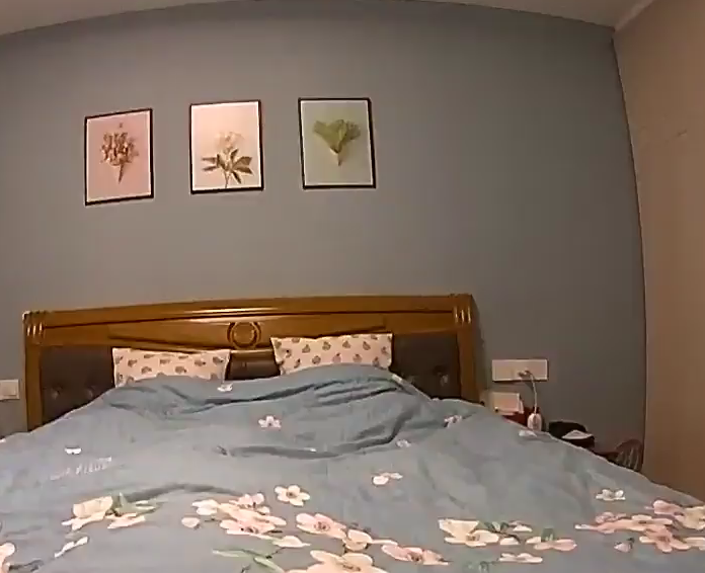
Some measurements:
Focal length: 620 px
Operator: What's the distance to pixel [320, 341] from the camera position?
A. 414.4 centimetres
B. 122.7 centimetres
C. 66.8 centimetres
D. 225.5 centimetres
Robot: D
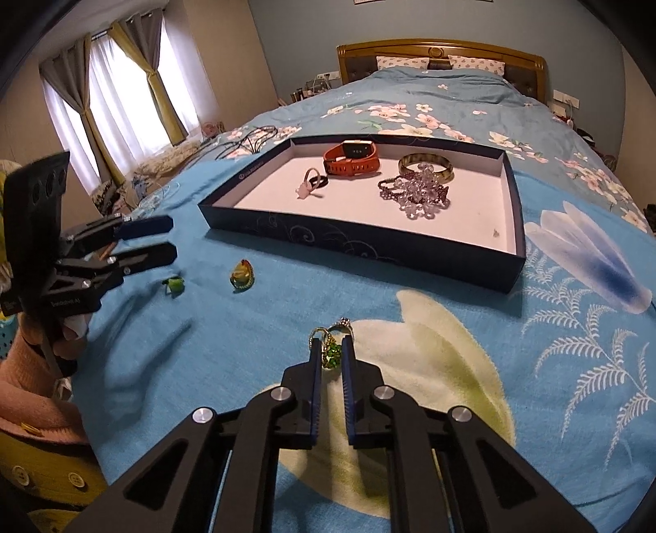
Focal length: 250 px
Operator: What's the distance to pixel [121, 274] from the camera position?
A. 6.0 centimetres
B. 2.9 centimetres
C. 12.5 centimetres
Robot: C
